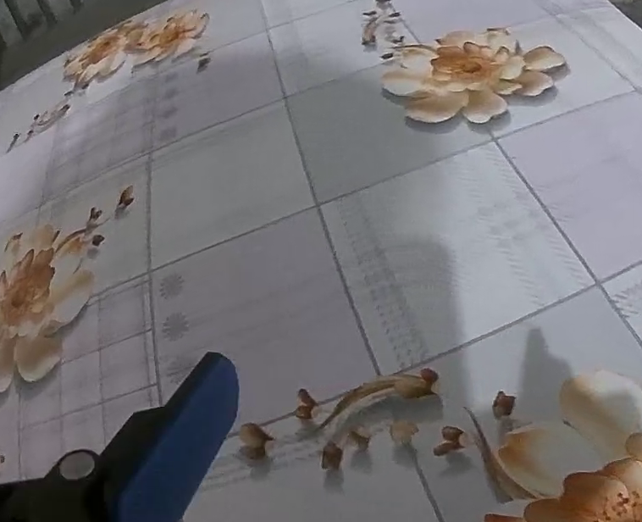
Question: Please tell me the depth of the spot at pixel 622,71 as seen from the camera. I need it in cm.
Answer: 26.3cm

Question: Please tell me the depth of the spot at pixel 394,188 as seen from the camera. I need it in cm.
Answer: 25.6cm

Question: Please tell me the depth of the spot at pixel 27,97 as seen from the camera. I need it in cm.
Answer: 45.3cm

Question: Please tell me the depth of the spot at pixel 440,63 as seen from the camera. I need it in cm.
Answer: 30.6cm

